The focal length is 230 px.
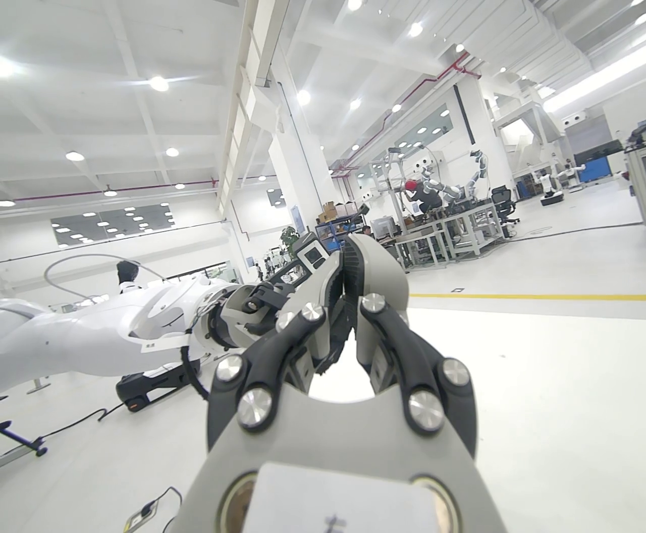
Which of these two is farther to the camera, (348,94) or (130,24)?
(348,94)

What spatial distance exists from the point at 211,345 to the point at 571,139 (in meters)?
9.336

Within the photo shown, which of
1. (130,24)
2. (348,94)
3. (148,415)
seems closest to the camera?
(148,415)

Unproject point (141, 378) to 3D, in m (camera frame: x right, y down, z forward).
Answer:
(-1.906, 1.223, 2.134)

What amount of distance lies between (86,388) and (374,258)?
5.017 metres

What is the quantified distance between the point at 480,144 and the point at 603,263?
5777 mm

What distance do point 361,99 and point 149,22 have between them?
4702 mm

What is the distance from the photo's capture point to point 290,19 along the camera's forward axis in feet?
14.358

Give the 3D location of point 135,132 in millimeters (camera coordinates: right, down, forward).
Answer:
(-4877, -2747, 5288)

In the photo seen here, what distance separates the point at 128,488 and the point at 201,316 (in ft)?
6.530

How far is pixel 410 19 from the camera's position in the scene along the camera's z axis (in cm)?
486.9

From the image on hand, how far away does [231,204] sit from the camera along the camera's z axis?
293.21 inches

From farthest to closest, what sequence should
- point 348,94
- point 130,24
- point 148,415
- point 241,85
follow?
1. point 348,94
2. point 241,85
3. point 130,24
4. point 148,415

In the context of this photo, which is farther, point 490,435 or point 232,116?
point 232,116

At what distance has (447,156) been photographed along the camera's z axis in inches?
276.11

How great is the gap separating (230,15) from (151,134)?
10.939 feet

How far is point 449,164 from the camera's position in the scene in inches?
268.86

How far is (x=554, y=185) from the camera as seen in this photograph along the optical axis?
6.057m

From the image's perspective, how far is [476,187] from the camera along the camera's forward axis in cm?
427.7

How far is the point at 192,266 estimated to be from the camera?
6901mm

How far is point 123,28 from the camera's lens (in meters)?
3.590

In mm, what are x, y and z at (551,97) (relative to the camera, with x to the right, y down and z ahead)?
(6073, -4414, 6517)

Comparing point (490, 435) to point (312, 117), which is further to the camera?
point (312, 117)
